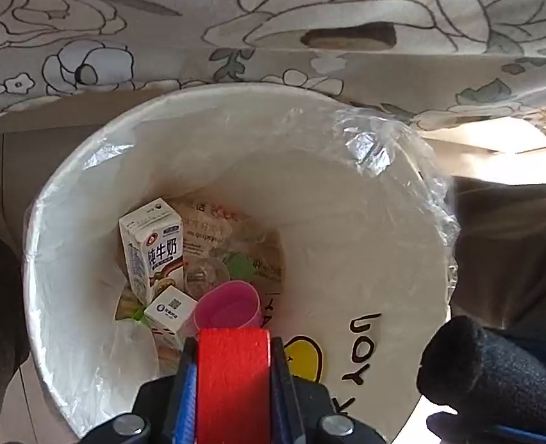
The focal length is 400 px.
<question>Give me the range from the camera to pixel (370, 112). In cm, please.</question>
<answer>Pixel (370, 112) sits about 22 cm away.</answer>
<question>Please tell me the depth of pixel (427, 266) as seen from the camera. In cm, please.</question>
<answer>Somewhere near 25 cm.</answer>
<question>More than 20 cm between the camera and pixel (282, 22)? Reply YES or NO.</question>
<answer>NO.</answer>
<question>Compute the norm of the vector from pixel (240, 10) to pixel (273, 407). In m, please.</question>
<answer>They're about 0.11 m apart.</answer>
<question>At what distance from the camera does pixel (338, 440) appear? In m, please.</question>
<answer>0.07 m.</answer>
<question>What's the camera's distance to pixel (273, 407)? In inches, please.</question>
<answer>4 in, roughly.</answer>
